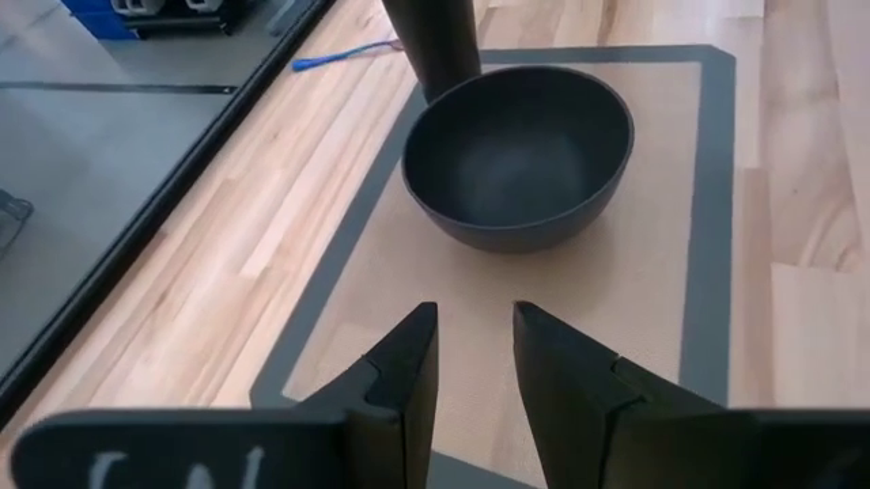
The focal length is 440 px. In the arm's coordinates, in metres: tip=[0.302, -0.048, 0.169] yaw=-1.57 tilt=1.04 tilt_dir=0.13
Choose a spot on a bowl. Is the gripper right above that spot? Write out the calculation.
Bowl: at (519, 156)
Spot straight below the gripper: (522, 477)
Error right in the picture ~ 0.026 m
Error up in the picture ~ 0.224 m
Picture right, in the arm's axes = (cos(yaw), sin(yaw)) = (cos(-1.57), sin(-1.57)) = (0.001, -1.000)
Picture up, in the arm's axes = (-sin(yaw), cos(yaw)) = (1.000, 0.001)
Move = error right * picture right + error up * picture up = 0.026 * (0.001, -1.000) + 0.224 * (1.000, 0.001) = (0.224, -0.026) m
Target = tip + move = (0.302, -0.048) + (0.224, -0.026) = (0.526, -0.074) m
Distance to move = sqrt(0.224**2 + (-0.026)**2) = 0.226 m
Lined up (within 0.02 m)? 0.226 >= 0.02, so no
